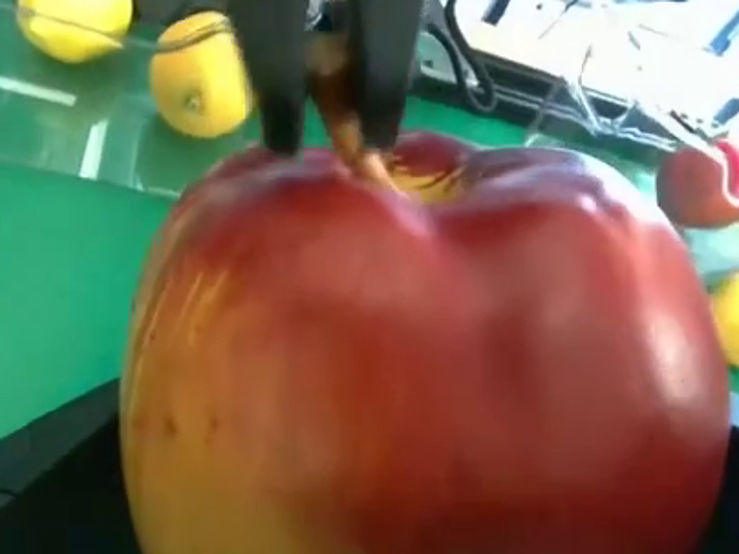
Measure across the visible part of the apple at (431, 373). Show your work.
Physical size ≈ 7.1 cm
Edge pixels: (125, 373), (725, 373)
Apparent size = 725 − 125 = 600 px
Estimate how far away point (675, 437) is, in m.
0.062
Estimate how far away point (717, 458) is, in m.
0.066
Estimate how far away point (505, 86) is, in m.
0.477
